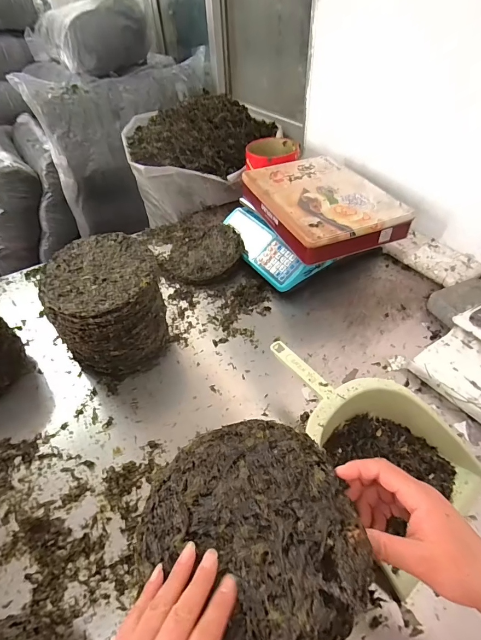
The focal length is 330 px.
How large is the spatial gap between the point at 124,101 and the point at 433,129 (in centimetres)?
127.3

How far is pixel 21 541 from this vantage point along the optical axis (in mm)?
464

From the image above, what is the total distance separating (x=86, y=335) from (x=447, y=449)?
0.621 m

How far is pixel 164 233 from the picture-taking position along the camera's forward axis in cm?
108.0

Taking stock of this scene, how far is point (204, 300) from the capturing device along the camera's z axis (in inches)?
32.73

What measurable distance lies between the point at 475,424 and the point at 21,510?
743 millimetres

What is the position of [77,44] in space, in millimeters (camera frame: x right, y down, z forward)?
(-676, -1144, 1433)

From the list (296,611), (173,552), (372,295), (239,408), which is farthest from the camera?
(372,295)

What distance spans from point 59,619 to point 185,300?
0.605 m

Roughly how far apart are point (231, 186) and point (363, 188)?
19.38 inches

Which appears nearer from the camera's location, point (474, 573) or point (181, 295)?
point (474, 573)

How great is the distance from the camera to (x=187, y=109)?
1199 millimetres

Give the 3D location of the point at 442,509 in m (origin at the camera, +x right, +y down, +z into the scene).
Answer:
(0.162, 0.152, 0.262)

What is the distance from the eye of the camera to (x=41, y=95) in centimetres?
137.1

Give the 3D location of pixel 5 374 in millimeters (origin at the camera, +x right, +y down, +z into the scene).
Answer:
(-454, 106, 645)

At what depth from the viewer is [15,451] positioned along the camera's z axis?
1.840 ft

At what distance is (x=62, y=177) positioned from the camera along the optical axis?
5.036 feet

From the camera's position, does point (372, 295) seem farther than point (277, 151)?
No

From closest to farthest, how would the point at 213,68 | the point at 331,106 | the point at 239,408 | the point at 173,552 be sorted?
the point at 173,552, the point at 239,408, the point at 331,106, the point at 213,68

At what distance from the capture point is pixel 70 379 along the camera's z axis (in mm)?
672

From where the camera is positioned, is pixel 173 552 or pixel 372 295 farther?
pixel 372 295

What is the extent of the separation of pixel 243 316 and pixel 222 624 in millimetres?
596

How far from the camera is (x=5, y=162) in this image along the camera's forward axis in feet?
4.966
